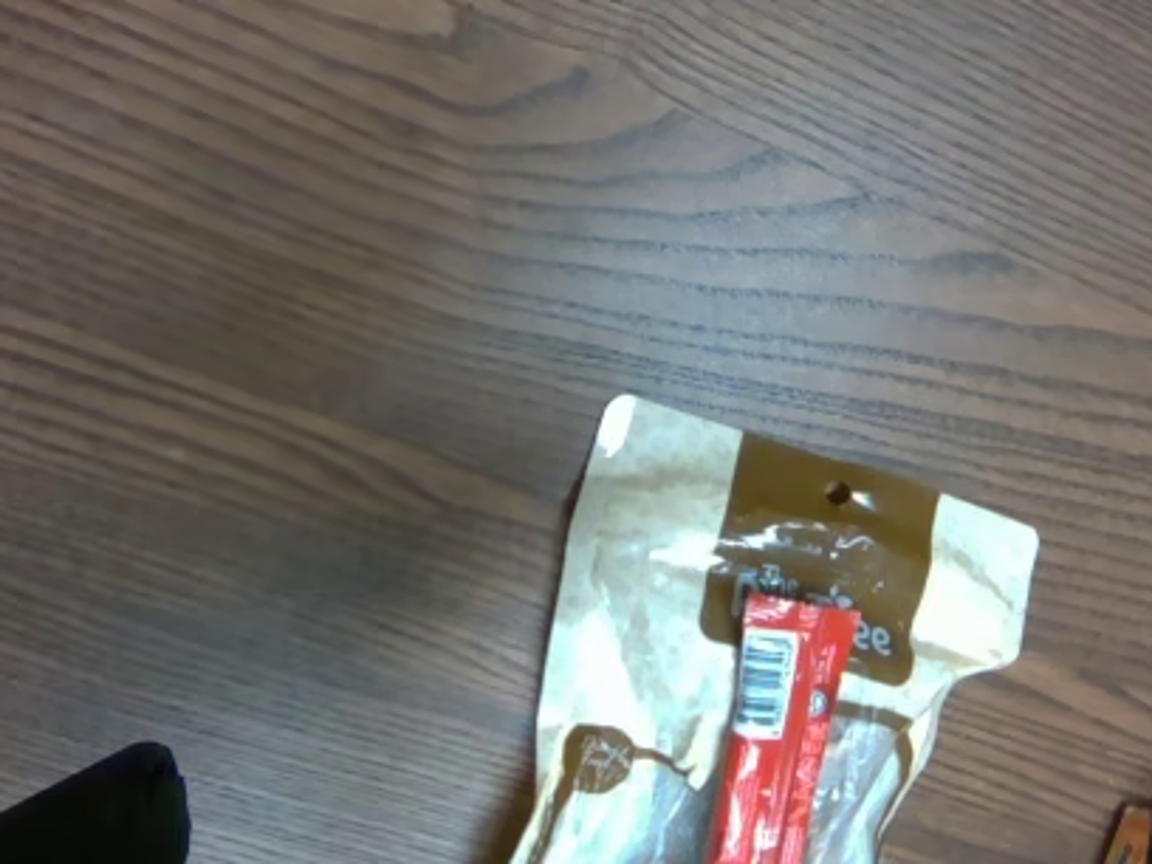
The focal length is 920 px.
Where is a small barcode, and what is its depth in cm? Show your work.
Position in the image: (766, 676)
Edge pixels: (759, 739), (771, 629)
Span in pixels = sqrt((771 - 759)^2 + (739 - 629)^2) = 111 px
True span: about 3.3 cm
Distance from the camera = focal length * true span / span in pixels = 920 * 3.3 / 111 = 27.4 cm
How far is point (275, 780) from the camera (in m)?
0.28
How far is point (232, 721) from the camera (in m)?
0.28
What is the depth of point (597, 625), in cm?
27.6
